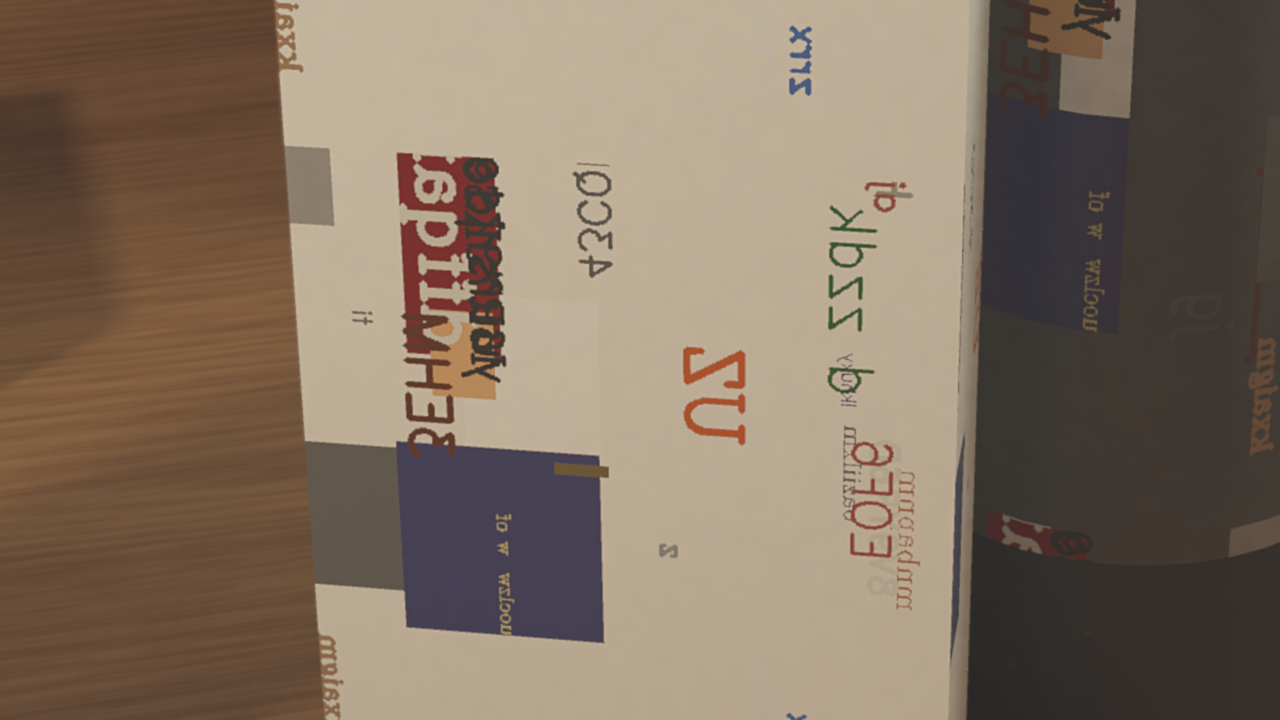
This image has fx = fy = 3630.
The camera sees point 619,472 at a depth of 51.5 centimeters.
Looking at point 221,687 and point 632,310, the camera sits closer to point 632,310.
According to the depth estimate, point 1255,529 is 56.2 centimeters from the camera.
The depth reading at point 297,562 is 64.1 centimeters.
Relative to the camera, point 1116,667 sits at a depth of 57.0 centimeters.
